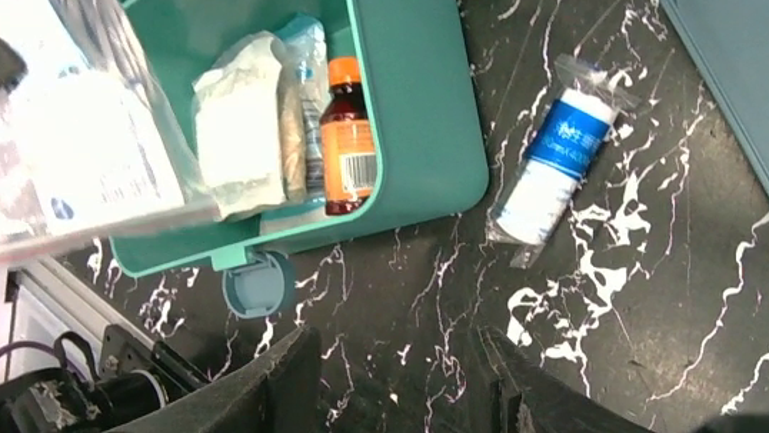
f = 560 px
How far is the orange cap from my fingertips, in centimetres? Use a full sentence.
The gap from the gripper tips to the orange cap is around 25.1 centimetres.

